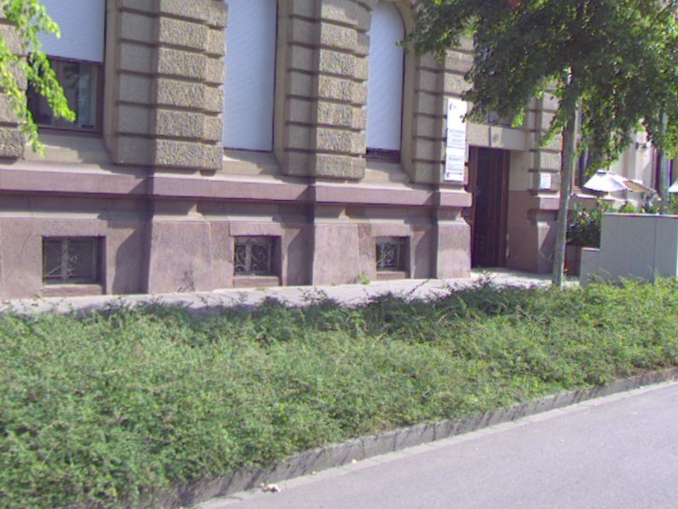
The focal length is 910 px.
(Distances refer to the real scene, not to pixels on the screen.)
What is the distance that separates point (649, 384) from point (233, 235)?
6571 millimetres

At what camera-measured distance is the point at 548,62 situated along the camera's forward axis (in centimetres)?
1178

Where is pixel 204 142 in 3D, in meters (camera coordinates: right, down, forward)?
(-1.94, -1.55, 12.97)

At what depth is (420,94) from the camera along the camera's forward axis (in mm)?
17077

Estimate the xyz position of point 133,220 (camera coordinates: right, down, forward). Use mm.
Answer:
(-2824, -439, 12211)

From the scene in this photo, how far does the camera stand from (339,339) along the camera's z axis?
7872 millimetres

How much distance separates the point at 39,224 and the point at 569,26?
6.82 m

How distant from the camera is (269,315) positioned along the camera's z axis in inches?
332

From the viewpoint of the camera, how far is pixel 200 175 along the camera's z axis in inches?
506

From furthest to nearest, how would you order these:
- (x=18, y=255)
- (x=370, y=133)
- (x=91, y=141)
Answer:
(x=370, y=133) > (x=91, y=141) > (x=18, y=255)

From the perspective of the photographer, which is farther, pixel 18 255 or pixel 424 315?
pixel 18 255

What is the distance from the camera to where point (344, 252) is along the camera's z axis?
15.3 m

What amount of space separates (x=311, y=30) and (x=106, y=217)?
193 inches

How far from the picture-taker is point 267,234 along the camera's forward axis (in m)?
14.4

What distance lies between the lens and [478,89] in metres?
13.1

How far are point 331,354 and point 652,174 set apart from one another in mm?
18874

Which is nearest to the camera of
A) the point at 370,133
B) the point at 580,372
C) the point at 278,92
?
the point at 580,372

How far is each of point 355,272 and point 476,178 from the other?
5.06m

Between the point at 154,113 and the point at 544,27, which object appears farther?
the point at 154,113

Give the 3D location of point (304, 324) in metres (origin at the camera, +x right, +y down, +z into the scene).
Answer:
(-0.33, 0.62, 8.55)

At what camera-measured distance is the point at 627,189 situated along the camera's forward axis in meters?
23.4

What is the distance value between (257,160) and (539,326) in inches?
250

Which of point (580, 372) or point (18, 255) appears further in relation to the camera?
point (18, 255)
